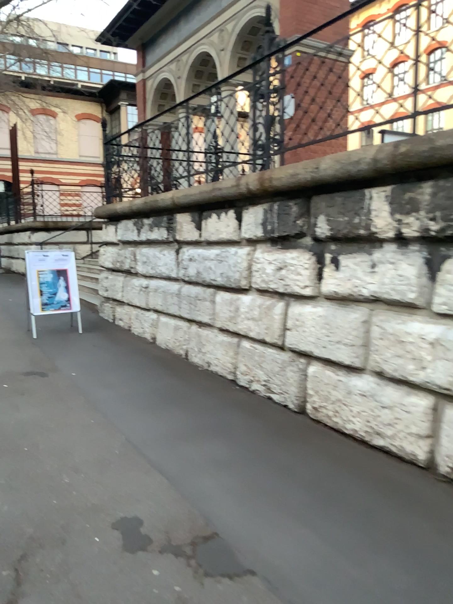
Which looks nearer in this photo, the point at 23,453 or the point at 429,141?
the point at 429,141

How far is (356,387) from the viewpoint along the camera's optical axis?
3.43 metres

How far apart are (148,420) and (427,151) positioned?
8.77 ft

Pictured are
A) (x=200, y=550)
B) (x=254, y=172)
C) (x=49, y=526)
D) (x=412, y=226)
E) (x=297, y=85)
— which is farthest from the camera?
(x=254, y=172)

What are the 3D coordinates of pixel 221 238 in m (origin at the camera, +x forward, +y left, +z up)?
(4.95, 0.04, 0.56)

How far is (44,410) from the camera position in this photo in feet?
13.1

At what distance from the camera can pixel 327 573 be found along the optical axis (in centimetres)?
214

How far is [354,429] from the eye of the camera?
3404mm

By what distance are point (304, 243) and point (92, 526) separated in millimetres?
2470

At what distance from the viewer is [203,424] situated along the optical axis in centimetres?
377

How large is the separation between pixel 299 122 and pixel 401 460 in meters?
2.71

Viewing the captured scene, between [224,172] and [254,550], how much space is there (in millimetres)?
3537

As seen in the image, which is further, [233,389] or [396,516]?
[233,389]

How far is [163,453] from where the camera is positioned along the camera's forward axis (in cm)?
330

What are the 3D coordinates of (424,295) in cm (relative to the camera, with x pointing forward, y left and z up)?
(302, -120, 0)

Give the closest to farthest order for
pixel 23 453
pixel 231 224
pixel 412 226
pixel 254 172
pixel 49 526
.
1. pixel 49 526
2. pixel 412 226
3. pixel 23 453
4. pixel 254 172
5. pixel 231 224

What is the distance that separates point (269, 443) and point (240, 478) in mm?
540

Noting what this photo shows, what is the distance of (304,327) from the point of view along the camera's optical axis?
12.7 ft

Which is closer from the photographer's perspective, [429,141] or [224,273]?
[429,141]

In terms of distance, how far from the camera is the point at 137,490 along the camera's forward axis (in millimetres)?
2826

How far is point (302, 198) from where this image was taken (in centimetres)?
395

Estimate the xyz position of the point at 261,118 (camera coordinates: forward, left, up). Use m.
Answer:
(4.41, -0.32, 1.56)

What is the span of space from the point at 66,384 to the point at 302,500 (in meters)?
2.70
